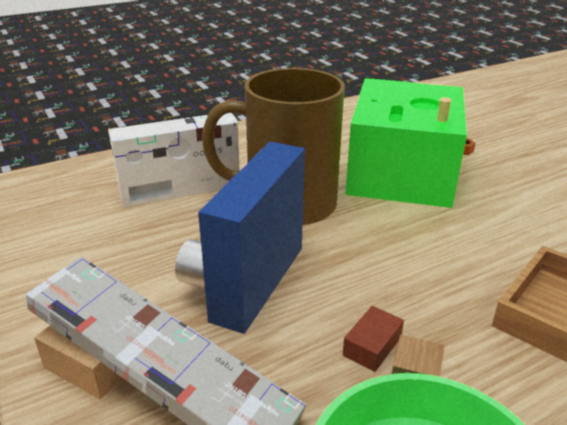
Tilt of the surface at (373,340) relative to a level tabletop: 0 degrees
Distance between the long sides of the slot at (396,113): 0.01m
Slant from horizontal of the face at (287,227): 90 degrees
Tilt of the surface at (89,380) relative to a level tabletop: 90 degrees
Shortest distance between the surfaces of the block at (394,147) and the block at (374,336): 0.16m
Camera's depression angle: 33 degrees
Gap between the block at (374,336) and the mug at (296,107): 0.12m
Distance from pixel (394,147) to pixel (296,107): 0.11m
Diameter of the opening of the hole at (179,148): 0.02m
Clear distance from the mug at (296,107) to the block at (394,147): 0.01m
